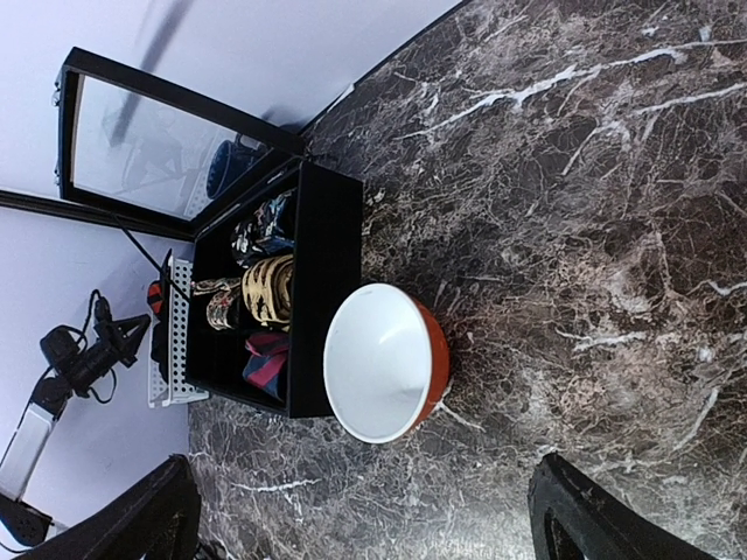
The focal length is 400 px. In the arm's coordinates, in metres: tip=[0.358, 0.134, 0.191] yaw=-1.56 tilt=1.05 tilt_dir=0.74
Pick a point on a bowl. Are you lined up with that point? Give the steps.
Bowl: pixel (385, 349)
Going straight down, the gripper lands at: (591, 413)
Offset right in the image ≈ -0.161 m
Offset up in the image ≈ 0.055 m
Image right, in the arm's axes = (cos(yaw), sin(yaw)) = (cos(-1.56), sin(-1.56)) = (0.011, -1.000)
Image up, in the arm's axes = (-sin(yaw), cos(yaw)) = (1.000, 0.011)
Move = offset right * image right + offset up * image up = -0.161 * (0.011, -1.000) + 0.055 * (1.000, 0.011) = (0.053, 0.162) m
Goal = tip + move = (0.358, 0.134) + (0.053, 0.162) = (0.411, 0.296) m
Distance to move = sqrt(0.053^2 + 0.162^2) = 0.170 m
Lined up (within 0.02 m)? 0.170 >= 0.02, so no
